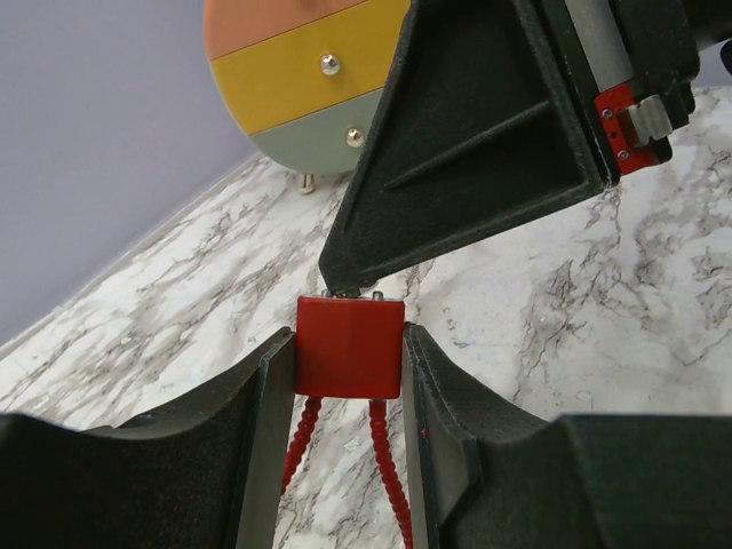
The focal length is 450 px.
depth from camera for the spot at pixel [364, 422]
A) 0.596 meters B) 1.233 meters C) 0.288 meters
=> C)
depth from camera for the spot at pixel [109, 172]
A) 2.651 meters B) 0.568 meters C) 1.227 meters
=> B)
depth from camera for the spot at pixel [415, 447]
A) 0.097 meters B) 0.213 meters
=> A)
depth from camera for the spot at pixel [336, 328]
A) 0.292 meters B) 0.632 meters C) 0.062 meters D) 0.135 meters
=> D)
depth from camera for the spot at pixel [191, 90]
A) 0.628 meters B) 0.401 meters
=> A)
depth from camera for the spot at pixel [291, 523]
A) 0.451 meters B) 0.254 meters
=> B)
